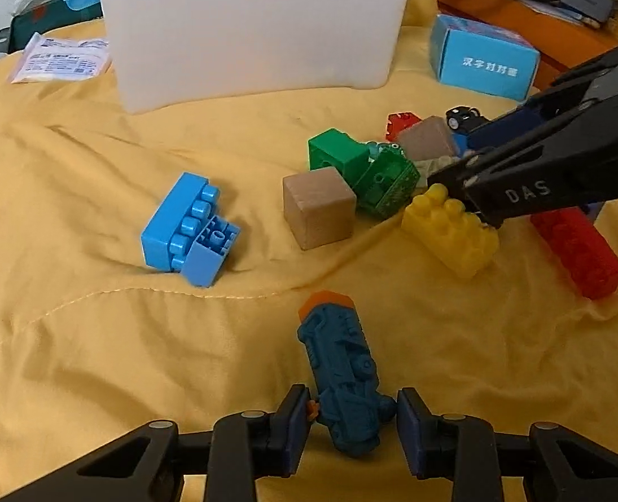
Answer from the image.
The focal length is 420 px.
Question: For this image, determine the depth of the spot at (549, 256). Round it. Use a full sentence.
Answer: The camera is separated from the spot at (549, 256) by 22 cm.

Question: Who's closer to the camera, the spot at (374, 468) or the spot at (288, 271)? Use a full sentence.
Answer: Between the spot at (374, 468) and the spot at (288, 271), the one closer to the camera is the spot at (374, 468).

Question: Compute the depth of the spot at (92, 43) in camera coordinates. Round it. Tell me briefly.
Answer: The depth of the spot at (92, 43) is 39 cm.

Question: the depth at the spot at (198, 123)? Round it. Use a full sentence.
Answer: From the lens, the spot at (198, 123) is about 30 cm away.

Question: How much distance separates the camera from the spot at (232, 265)? Round it. Use a full sentence.
Answer: Measured from the camera, the spot at (232, 265) is 20 cm away.

